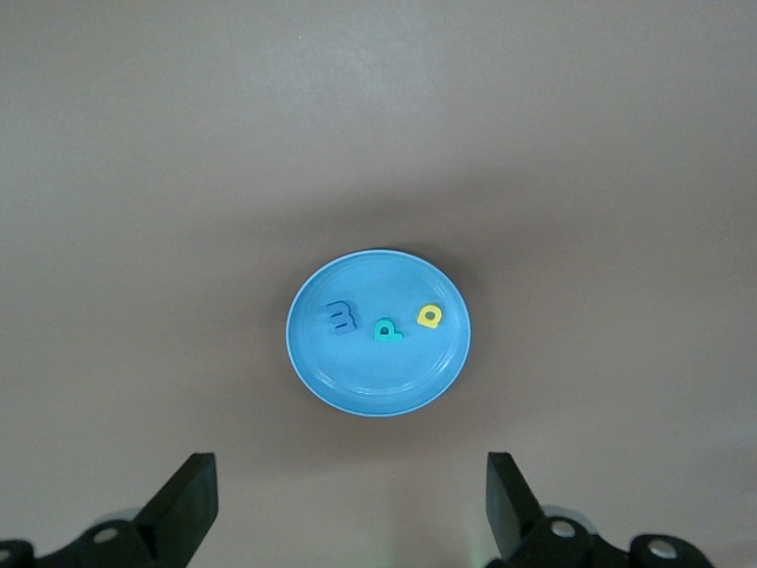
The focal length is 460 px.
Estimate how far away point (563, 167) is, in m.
0.46
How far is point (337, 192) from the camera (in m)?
0.47
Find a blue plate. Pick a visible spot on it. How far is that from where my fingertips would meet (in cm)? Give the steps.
Where the fingertips would meet: pixel (353, 462), depth ≈ 16.4 cm
Blue plate: pixel (376, 322), depth ≈ 50.2 cm
Ahead = object depth − fingertip depth = 50.2 − 16.4 = 33.8 cm
Right of the fingertips ≈ 0.4 cm
Down from the fingertips ≈ -2.6 cm
Distance = √(ahead² + right² + down²) = √(33.8² + 0.4² + (-2.6)²) = 33.9 cm
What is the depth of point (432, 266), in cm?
46.6
